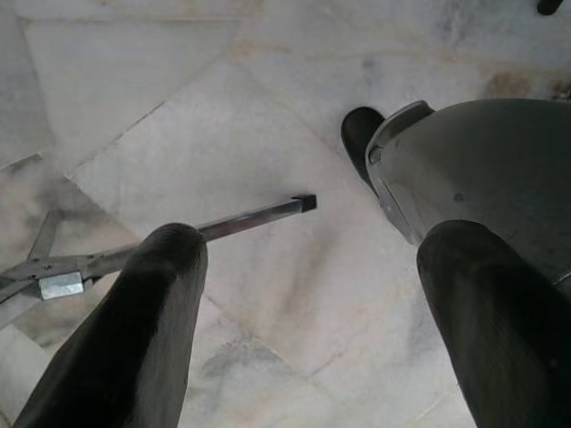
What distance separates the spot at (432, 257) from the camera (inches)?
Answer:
Roughly 3.7 inches
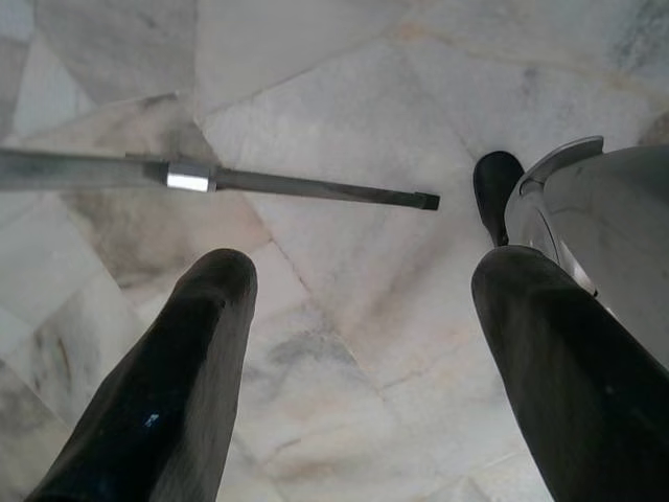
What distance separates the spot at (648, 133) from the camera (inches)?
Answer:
Roughly 20.9 inches
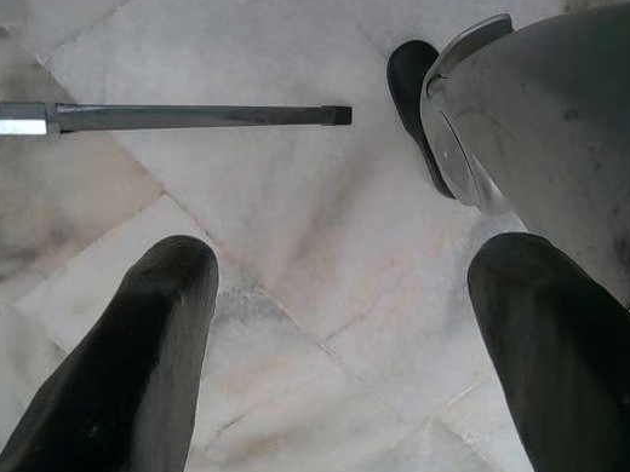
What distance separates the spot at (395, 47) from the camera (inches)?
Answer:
Roughly 22.2 inches
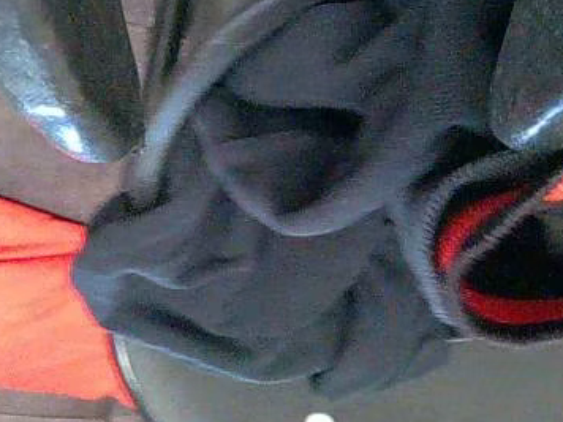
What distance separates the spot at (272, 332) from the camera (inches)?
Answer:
Roughly 12.7 inches
